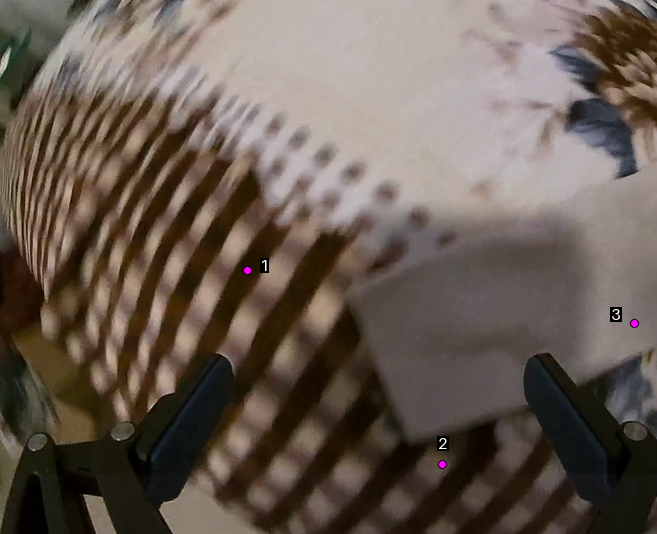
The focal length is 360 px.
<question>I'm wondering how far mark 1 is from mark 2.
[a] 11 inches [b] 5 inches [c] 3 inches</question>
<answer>[b]</answer>
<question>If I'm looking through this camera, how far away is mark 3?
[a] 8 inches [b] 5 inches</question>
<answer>[b]</answer>
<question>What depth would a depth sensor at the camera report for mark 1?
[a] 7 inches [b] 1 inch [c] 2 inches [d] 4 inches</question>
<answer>[a]</answer>
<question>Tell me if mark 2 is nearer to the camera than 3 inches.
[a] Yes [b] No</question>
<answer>[b]</answer>
